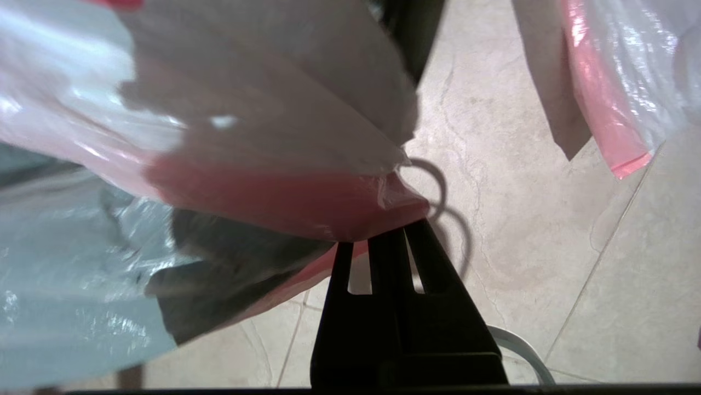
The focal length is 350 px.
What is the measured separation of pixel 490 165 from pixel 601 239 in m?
0.16

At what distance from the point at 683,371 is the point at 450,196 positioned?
382mm

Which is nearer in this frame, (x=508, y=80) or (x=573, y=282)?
(x=508, y=80)

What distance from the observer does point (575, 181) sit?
370 millimetres

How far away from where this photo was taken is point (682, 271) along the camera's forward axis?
0.40 metres

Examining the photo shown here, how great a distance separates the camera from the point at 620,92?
10.08 inches

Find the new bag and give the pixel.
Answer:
[274,192]

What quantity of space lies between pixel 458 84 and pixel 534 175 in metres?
0.13

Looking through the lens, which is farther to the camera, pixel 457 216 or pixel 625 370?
pixel 625 370

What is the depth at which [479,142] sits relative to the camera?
0.36 metres

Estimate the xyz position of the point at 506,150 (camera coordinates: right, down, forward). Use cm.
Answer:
(15.8, -4.9, 36.0)

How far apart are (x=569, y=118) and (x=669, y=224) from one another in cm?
17.3

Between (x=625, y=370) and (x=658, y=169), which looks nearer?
(x=658, y=169)

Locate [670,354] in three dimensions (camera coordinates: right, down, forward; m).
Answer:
(0.389, 0.190, 0.429)

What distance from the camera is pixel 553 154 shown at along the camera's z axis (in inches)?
14.26

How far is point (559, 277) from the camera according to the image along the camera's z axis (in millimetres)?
399

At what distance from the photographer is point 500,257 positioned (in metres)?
0.39

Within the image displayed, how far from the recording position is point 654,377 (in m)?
0.44
